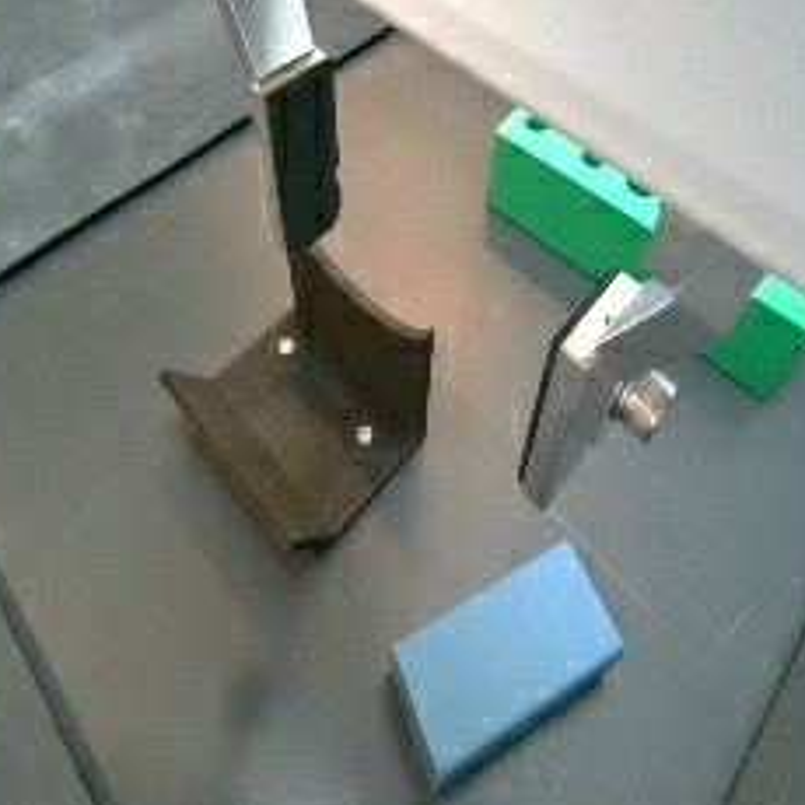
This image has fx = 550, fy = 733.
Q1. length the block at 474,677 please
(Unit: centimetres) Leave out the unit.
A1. 10.0

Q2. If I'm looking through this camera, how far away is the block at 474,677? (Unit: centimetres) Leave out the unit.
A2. 25.1

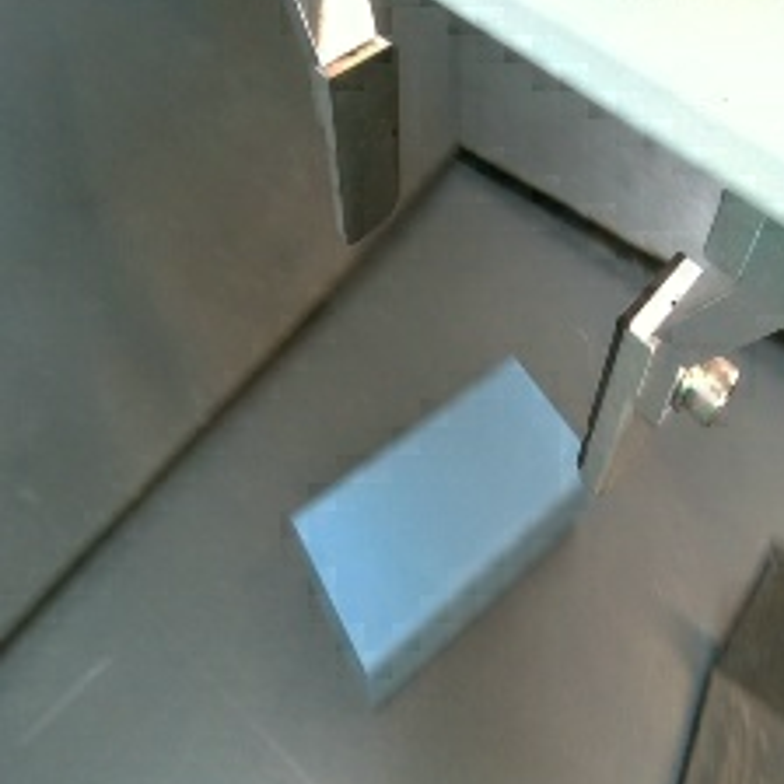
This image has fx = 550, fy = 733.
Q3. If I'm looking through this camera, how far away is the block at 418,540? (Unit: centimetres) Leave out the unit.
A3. 18.4

